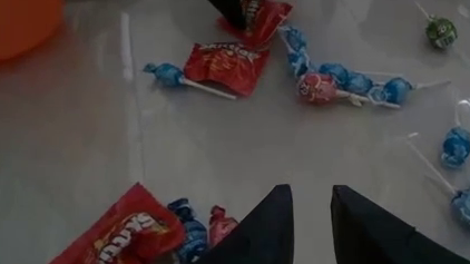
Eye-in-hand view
Query: If the green sweet were slid straight up to the top edge of the photo, would it still be in the right half?
Result: Yes
Query: In pixel coordinates, is x of the green sweet minus x of the small red candy seen at x=315, y=85 positive or negative?
Result: Positive
